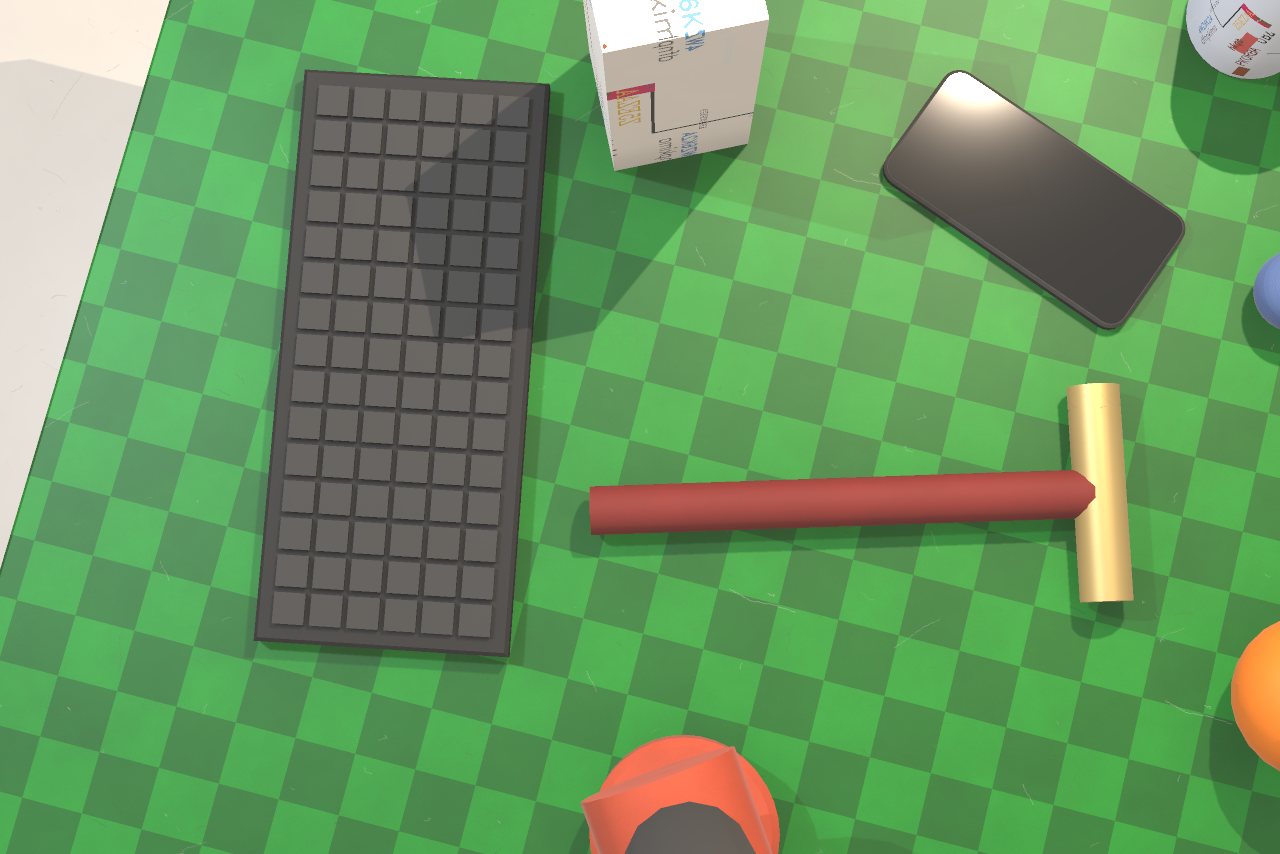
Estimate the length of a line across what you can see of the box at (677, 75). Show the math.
Physical span ≈ 7.6 cm
Edge pixels: (596, 85), (760, 65)
Apparent span = √((760 − 596)² + (85 − 65)²) = 165 px
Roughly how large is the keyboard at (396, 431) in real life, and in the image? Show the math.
Physical span ≈ 30.0 cm
Edge pixels: (381, 648), (423, 76)
Apparent span = √((423 − 381)² + (648 − 76)²) = 574 px
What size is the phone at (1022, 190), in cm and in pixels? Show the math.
Physical span ≈ 15.0 cm
Edge pixels: (915, 117), (1152, 280)
Apparent span = √((1152 − 915)² + (280 − 117)²) = 288 px
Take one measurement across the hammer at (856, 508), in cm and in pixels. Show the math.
Physical span ≈ 27.0 cm
Edge pixels: (590, 526), (1125, 491)
Apparent span = √((1125 − 590)² + (526 − 491)²) = 536 px
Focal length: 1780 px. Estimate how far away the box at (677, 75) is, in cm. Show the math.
Depth = focal length × physical span / apparent span = 1780 × 7.6 / 165 = 82.0 cm
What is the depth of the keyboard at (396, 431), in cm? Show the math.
Depth = focal length × physical span / apparent span = 1780 × 30.0 / 574 = 93.0 cm
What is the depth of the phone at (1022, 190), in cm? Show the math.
Depth = focal length × physical span / apparent span = 1780 × 15.0 / 288 = 92.7 cm
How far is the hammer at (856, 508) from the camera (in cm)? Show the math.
Depth = focal length × physical span / apparent span = 1780 × 27.0 / 536 = 89.7 cm
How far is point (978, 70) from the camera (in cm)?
94.8
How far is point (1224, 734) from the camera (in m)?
0.91
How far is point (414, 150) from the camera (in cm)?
93.0
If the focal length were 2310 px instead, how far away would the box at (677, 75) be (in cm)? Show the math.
Depth = focal length × physical span / apparent span = 2310 × 7.6 / 165 = 106.4 cm
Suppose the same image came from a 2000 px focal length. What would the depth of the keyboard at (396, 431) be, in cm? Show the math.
Depth = focal length × physical span / apparent span = 2000 × 30.0 / 574 = 104.5 cm
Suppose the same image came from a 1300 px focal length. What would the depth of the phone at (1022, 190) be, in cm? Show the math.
Depth = focal length × physical span / apparent span = 1300 × 15.0 / 288 = 67.7 cm
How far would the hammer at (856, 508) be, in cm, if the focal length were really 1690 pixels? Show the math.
Depth = focal length × physical span / apparent span = 1690 × 27.0 / 536 = 85.1 cm
